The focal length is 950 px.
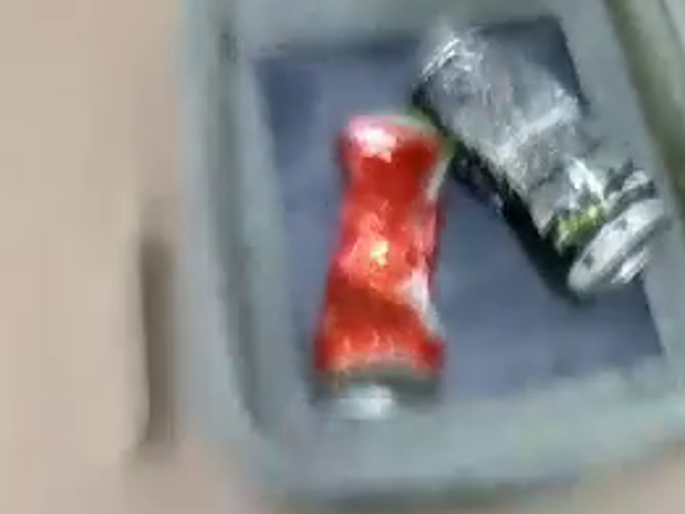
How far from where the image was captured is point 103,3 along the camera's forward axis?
52.3 centimetres

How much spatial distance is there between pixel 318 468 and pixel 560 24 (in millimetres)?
282

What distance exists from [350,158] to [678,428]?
185 mm

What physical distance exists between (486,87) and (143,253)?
181 mm

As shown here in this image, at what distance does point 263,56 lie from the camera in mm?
485

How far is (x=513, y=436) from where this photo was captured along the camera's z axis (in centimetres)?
34.6

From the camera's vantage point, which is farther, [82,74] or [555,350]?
[82,74]

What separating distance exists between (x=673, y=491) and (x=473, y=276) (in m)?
0.13

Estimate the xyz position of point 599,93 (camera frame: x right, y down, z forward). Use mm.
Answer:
(126, -84, 462)

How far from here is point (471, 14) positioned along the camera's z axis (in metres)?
0.49

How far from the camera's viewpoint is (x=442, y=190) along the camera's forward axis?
1.496ft

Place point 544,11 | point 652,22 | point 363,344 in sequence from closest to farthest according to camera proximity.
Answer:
point 363,344 → point 652,22 → point 544,11

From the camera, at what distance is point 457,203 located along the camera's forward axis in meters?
0.45

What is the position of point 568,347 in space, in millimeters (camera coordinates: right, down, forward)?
(101, 40, 418)

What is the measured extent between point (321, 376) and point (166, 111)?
0.17 metres

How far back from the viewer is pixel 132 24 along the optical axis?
51.5cm

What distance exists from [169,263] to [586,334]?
198mm

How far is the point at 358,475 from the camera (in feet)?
1.12

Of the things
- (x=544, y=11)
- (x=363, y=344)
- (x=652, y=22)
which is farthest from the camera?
(x=544, y=11)

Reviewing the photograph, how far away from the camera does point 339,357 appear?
0.38 m

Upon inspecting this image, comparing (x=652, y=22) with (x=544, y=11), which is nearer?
(x=652, y=22)

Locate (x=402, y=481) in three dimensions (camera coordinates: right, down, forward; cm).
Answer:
(2.1, 8.2, 34.2)

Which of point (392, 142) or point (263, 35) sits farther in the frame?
point (263, 35)
